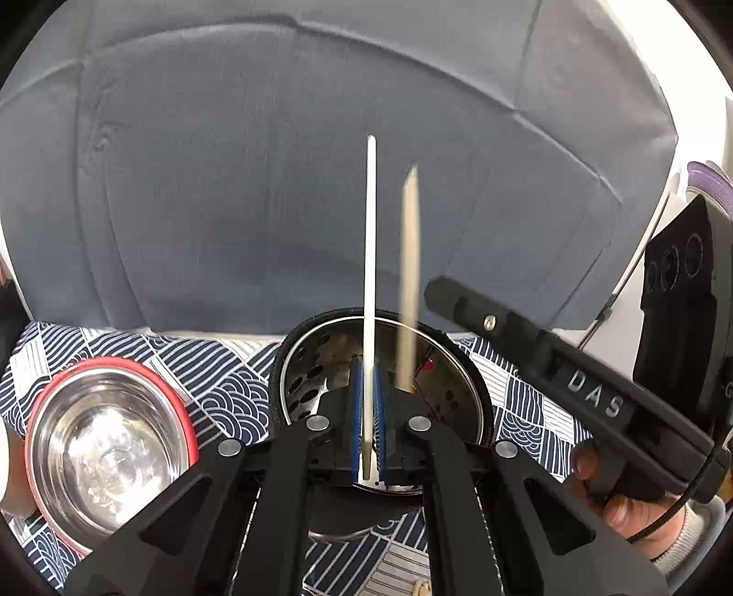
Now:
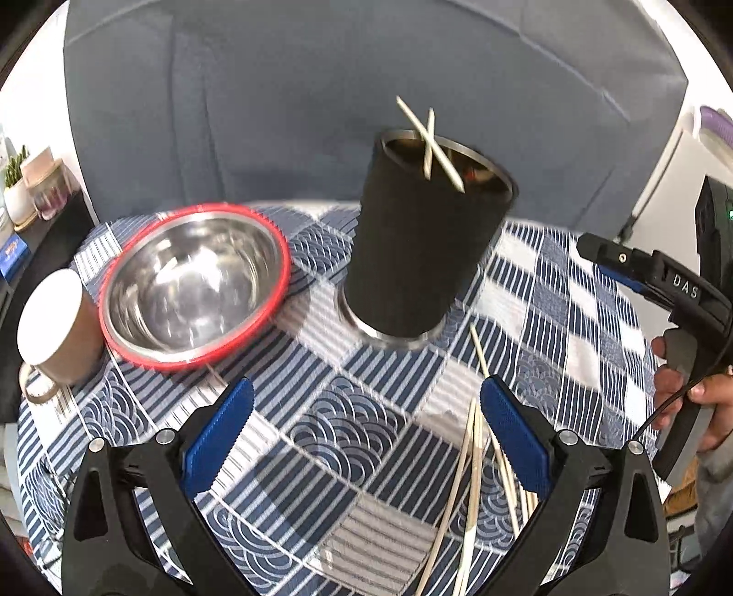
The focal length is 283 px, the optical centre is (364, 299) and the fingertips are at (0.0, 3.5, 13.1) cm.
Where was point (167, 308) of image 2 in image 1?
[89, 469]
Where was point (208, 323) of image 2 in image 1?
[127, 496]
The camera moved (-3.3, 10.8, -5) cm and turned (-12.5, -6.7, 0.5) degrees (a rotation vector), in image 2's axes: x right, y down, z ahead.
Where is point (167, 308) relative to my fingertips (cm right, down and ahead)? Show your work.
Match in image 1: (89, 469)
Lens distortion: too large to triangulate
Depth by eye ≈ 21.9 cm
Right of the camera ≈ -18.5 cm
Down from the camera ≈ 0.9 cm
From the fingertips = (right, down, depth) - fingertips = (-18.5, 0.9, 21.9) - (0.0, 3.5, 13.1) = (-18.5, -2.6, 8.8) cm
If I closed now, would that point be between the fingertips? no
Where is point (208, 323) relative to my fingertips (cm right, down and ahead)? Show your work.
Match in image 1: (127, 496)
Lens distortion: too large to triangulate
Depth by eye ≈ 22.4 cm
Right of the camera ≈ -14.0 cm
Down from the camera ≈ 2.2 cm
From the fingertips = (right, down, depth) - fingertips = (-14.0, 2.2, 22.4) - (0.0, 3.5, 13.1) = (-14.0, -1.3, 9.3) cm
If I closed now, would that point be between the fingertips? no
